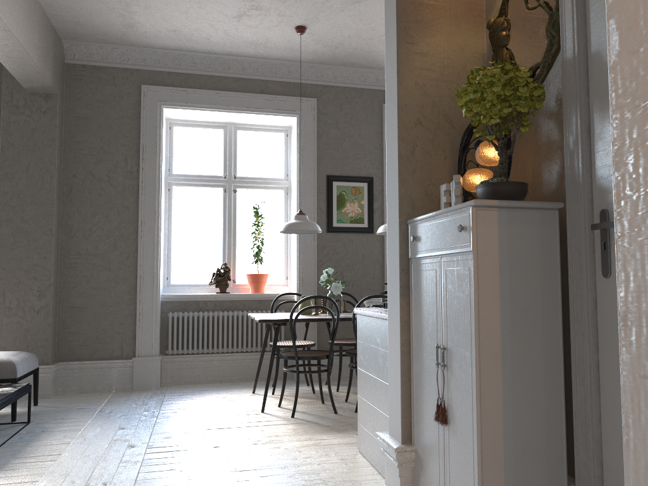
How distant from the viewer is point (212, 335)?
19.0 feet

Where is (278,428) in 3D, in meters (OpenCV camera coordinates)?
(-0.49, 1.29, 3.92)

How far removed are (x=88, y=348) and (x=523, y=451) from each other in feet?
14.9

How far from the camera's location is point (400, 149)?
258 centimetres

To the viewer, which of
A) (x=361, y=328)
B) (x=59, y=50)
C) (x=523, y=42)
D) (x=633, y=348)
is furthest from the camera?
(x=59, y=50)

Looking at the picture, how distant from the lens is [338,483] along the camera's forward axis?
2825 millimetres

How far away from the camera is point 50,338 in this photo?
5027mm

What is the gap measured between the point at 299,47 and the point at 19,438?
158 inches

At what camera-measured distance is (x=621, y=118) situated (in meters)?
0.70

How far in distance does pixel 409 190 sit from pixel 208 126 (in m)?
4.08

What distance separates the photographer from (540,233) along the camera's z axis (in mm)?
2001

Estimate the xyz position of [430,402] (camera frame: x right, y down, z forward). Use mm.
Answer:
(337, 651, 2294)

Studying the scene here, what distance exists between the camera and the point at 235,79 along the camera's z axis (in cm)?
581

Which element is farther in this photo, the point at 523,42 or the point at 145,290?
the point at 145,290

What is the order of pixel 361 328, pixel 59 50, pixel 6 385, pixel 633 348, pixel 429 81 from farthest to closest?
1. pixel 59 50
2. pixel 6 385
3. pixel 361 328
4. pixel 429 81
5. pixel 633 348

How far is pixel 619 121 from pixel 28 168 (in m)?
5.47

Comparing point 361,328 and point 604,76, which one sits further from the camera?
point 361,328

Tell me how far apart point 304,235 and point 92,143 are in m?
2.24

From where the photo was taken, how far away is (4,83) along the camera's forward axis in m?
5.08

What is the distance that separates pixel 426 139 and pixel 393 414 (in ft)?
4.22

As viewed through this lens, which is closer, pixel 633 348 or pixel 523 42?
pixel 633 348

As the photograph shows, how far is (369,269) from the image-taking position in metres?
6.03

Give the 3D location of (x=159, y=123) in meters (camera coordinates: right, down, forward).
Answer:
(-1.87, -1.19, 5.57)
